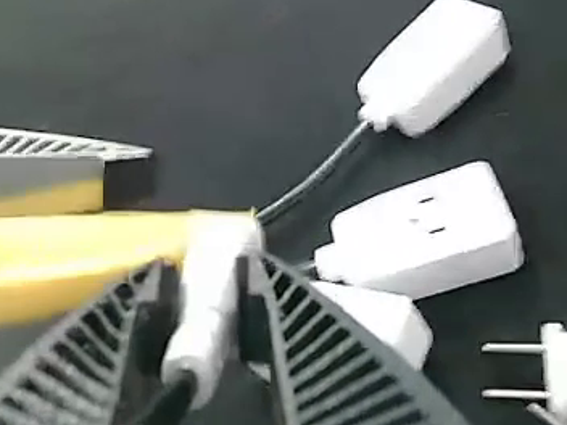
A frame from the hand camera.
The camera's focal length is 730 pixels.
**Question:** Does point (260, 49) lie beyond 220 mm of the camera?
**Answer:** yes

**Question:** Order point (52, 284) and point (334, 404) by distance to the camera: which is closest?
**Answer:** point (334, 404)

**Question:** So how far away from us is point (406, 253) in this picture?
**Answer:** about 207 mm

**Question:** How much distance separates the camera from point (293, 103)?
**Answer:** about 287 mm

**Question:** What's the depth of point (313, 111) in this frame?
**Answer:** about 281 mm

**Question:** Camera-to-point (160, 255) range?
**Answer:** about 127 mm

